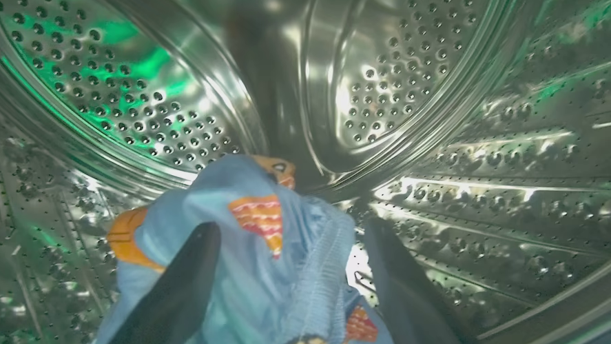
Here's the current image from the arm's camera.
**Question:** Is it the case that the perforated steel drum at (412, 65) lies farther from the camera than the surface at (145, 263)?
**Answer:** yes

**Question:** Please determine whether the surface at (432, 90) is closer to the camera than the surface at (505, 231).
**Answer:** no

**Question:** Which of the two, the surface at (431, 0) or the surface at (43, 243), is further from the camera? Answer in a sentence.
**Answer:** Looking at the surface at (431, 0) and the surface at (43, 243), the one further back is the surface at (431, 0).

